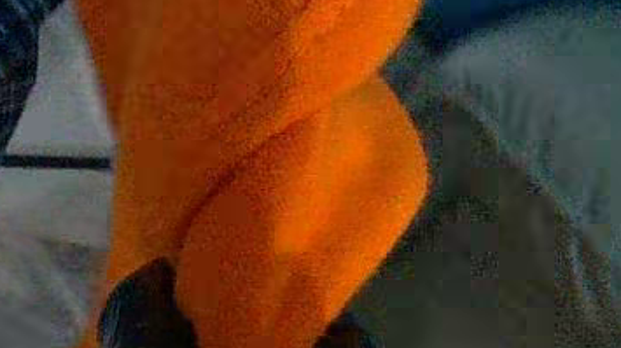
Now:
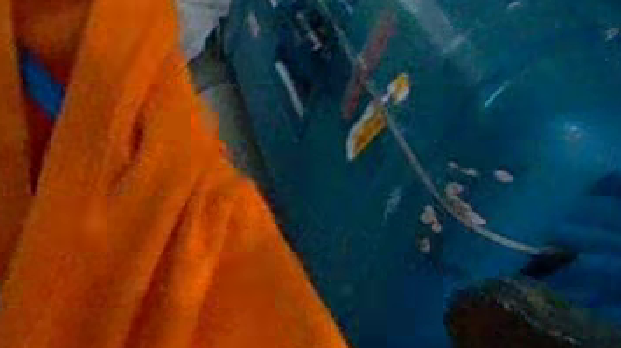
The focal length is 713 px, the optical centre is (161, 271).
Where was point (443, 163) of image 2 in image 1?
out of view
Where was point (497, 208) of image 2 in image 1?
out of view
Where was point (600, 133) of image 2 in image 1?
out of view
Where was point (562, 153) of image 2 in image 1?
out of view
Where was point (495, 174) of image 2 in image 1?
out of view
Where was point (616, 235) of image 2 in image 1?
out of view
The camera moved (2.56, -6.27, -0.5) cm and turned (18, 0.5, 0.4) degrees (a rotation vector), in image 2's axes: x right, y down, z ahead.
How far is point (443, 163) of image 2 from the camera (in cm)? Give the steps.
Match in image 1: out of view, so can't triangulate
Depth ≈ 36.9 cm
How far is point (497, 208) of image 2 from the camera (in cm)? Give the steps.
Match in image 1: out of view, so can't triangulate
Depth ≈ 34.3 cm
